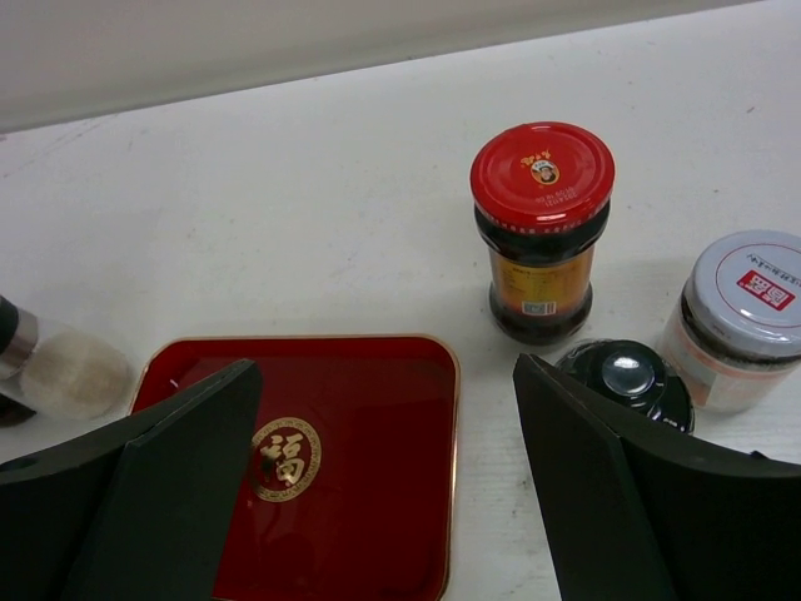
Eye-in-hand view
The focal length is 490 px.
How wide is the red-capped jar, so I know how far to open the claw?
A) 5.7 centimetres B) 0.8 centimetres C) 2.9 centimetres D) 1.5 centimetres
A) 5.7 centimetres

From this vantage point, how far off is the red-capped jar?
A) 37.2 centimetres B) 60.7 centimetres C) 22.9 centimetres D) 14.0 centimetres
C) 22.9 centimetres

